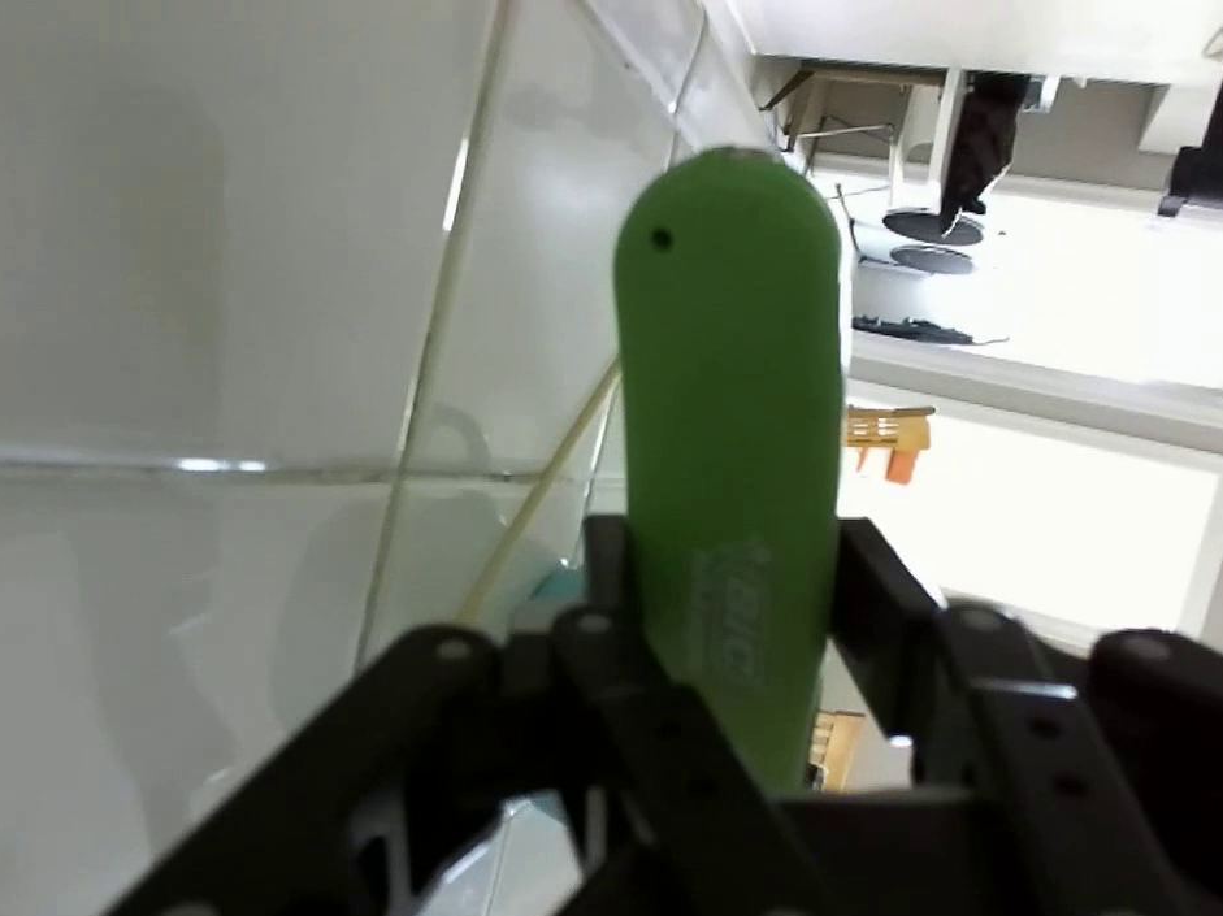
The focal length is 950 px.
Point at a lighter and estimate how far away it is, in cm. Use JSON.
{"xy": [732, 391], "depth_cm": 14.0}
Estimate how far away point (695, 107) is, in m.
0.298
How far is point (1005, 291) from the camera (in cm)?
494.4
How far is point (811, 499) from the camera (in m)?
0.145
